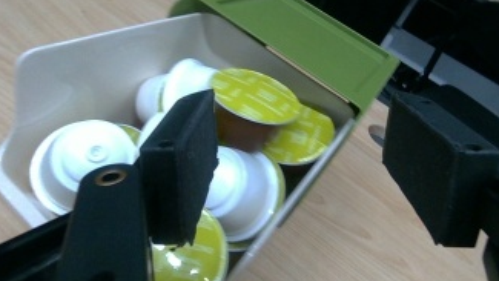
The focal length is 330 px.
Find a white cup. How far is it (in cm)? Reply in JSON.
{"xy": [91, 143], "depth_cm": 15.8}
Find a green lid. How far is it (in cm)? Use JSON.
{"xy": [330, 51], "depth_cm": 25.0}
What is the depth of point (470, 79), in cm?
158.4
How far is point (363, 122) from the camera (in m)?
0.44
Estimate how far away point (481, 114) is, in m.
1.05
